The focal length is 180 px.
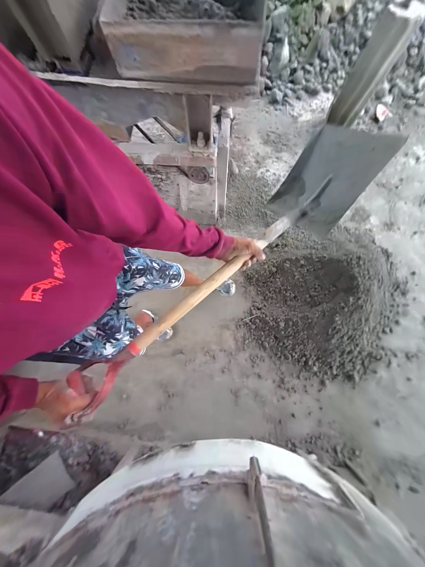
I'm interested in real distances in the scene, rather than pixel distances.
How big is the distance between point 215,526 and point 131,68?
1.22m

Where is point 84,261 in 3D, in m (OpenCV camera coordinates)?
(-0.220, -0.038, 0.312)

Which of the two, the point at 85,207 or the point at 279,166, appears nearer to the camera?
the point at 85,207

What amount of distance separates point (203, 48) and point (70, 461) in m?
1.96

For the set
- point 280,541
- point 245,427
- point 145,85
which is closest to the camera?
point 280,541

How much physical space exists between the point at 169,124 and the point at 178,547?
1236mm

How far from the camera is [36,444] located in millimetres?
1130

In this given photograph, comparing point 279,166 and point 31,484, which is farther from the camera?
point 279,166

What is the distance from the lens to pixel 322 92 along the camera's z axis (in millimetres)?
1873

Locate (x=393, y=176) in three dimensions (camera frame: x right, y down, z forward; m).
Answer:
(1.531, -0.900, 1.538)

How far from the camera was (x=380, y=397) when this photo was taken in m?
1.13

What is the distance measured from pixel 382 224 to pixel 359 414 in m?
1.39

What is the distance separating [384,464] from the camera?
1072 mm

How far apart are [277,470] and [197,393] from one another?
72.3 cm

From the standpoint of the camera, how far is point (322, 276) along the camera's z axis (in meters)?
1.11

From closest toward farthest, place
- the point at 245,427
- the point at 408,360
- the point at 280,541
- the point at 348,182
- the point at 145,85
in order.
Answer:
the point at 280,541 < the point at 348,182 < the point at 145,85 < the point at 245,427 < the point at 408,360

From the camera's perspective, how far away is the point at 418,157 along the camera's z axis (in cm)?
157.4

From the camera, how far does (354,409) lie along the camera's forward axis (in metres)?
1.12

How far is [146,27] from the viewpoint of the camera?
52.0cm

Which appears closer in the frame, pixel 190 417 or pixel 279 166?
pixel 190 417

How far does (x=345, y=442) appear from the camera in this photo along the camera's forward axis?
104.8 cm

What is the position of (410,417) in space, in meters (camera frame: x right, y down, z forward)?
(1.185, 0.800, 1.089)

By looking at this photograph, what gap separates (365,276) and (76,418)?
1.29m
